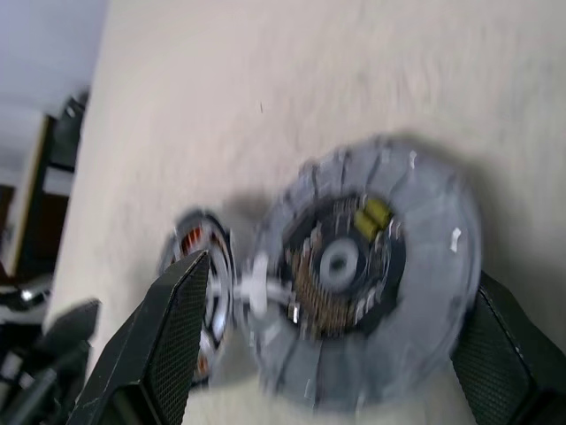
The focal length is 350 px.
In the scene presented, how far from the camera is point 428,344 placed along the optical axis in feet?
0.260

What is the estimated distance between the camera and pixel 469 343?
0.078 metres

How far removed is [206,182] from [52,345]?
0.448ft

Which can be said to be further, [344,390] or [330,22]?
[330,22]

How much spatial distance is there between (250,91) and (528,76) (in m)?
0.146

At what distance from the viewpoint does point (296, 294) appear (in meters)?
0.114

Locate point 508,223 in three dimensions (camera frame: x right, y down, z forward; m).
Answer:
(0.064, 0.003, 0.096)

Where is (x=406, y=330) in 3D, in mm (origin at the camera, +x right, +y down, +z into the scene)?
(31, 29, 85)

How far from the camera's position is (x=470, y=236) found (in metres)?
0.081

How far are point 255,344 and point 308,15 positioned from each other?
162mm

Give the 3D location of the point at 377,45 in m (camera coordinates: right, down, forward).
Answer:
(0.041, -0.069, 0.144)

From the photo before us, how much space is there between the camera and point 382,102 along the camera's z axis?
0.137m

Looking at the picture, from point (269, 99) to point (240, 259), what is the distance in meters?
0.098

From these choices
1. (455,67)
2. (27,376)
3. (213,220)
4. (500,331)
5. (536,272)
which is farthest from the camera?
(27,376)

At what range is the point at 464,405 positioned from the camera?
0.095 m

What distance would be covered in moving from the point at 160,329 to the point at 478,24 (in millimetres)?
131

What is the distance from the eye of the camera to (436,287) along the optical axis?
0.272 ft

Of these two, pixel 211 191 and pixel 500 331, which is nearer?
pixel 500 331

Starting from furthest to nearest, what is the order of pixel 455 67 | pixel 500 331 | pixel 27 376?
pixel 27 376
pixel 455 67
pixel 500 331

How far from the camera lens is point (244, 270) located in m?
0.132

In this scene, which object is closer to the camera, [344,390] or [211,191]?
[344,390]

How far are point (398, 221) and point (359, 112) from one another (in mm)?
65

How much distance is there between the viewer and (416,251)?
0.090 m
